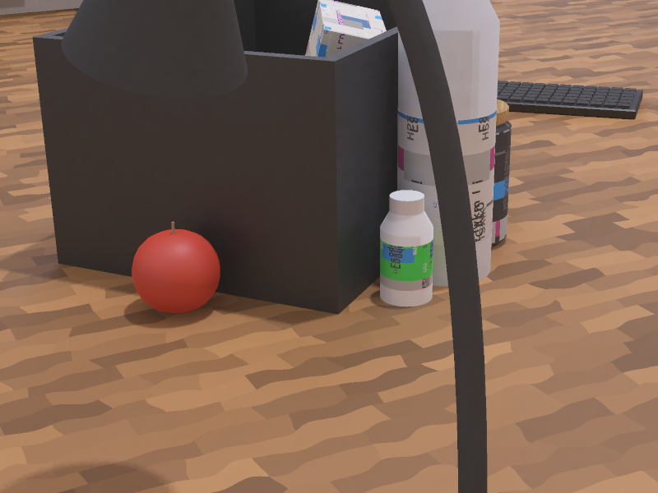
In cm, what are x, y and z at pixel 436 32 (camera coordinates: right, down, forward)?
(9.0, -17.9, 92.8)

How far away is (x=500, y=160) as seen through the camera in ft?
3.480

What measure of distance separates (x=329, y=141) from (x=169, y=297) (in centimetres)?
18.8

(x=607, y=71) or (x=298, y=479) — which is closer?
(x=298, y=479)

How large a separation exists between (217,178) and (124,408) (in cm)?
24.0

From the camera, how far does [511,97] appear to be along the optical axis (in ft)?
5.263

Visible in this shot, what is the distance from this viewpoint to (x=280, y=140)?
36.31 inches

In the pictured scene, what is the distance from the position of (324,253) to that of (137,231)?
0.191 metres

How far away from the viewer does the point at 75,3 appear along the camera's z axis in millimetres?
2487

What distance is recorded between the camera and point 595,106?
155.9 centimetres

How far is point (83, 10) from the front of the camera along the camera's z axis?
61.2 centimetres

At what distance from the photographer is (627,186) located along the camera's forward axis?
1.267m

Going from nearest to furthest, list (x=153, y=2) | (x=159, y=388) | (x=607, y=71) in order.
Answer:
(x=153, y=2), (x=159, y=388), (x=607, y=71)

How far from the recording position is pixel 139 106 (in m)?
0.973

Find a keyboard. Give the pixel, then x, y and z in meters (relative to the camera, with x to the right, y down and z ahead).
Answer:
(570,99), at (0.345, -0.210, 1.584)

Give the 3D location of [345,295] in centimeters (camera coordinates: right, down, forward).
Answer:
(1.5, 4.3, 96.5)

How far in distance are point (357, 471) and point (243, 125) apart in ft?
1.103
